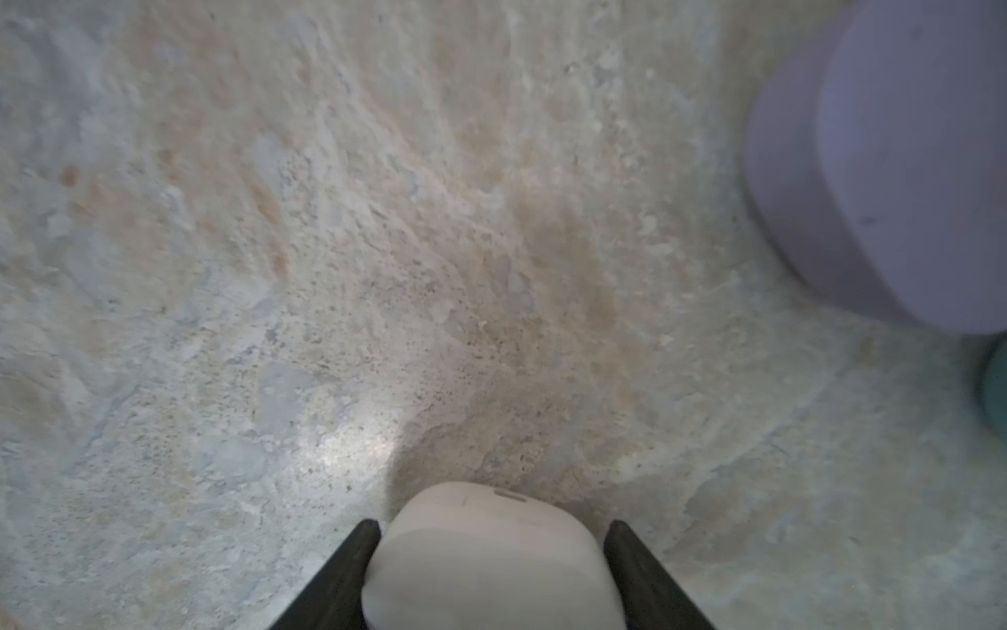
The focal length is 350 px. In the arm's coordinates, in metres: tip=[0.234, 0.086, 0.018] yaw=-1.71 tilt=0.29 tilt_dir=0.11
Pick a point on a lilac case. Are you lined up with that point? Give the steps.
Lilac case: pixel (892, 164)
Going straight down, the gripper lands at: (483, 521)
Error right in the image: about 0.069 m
Error up in the image: about 0.083 m
Image right, in the arm's axes = (cos(yaw), sin(yaw)) = (cos(-1.71), sin(-1.71)) = (-0.139, -0.990)
Image up, in the arm's axes = (-sin(yaw), cos(yaw)) = (0.990, -0.139)
Move = error right * image right + error up * image up = 0.069 * (-0.139, -0.990) + 0.083 * (0.990, -0.139) = (0.073, -0.080) m
Goal = tip + move = (0.234, 0.086) + (0.073, -0.080) = (0.307, 0.006) m
Length of the move = sqrt(0.073^2 + (-0.080)^2) = 0.108 m
Lined up (within 0.02 m)? 0.108 >= 0.02, so no
